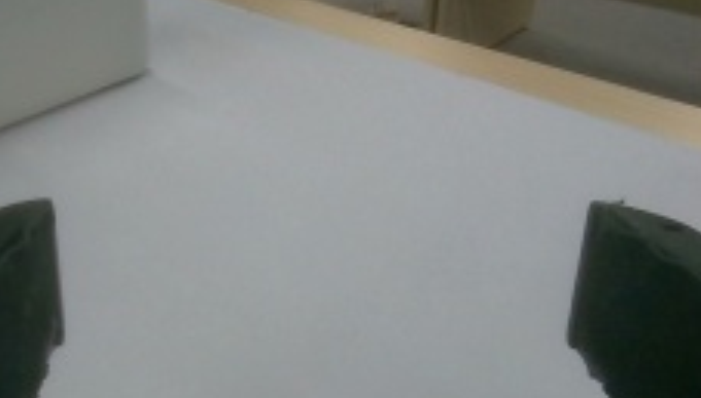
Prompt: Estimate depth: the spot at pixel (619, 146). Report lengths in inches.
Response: Roughly 15.6 in.

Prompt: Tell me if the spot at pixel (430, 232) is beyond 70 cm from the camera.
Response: no

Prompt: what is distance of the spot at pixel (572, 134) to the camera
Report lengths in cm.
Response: I'd say 40.5 cm.

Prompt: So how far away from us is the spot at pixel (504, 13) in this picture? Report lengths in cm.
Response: Its depth is about 226.3 cm.

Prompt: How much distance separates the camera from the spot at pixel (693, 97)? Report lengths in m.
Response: 2.027 m.

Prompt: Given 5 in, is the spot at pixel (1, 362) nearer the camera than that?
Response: yes

